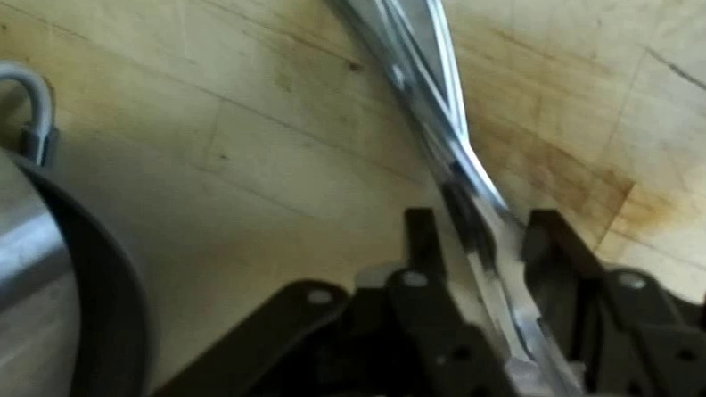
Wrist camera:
What's the camera-distance offset of the surface at (145, 384) beyond the surface at (635, 311) in mm? Leave out the unit. 45
What's the camera-distance offset of the surface at (345, 268) beyond the surface at (498, 46) in mm? Leave out the unit. 32
What's the camera-distance offset of the surface at (130, 162) beyond the surface at (390, 83) in mm? Leave out the unit. 28
Is it more than 90 mm from the camera to the surface at (332, 57)? Return a boolean. true
What's the straight distance from the surface at (332, 57) over to the surface at (498, 46) in mm? Leave out the unit. 43
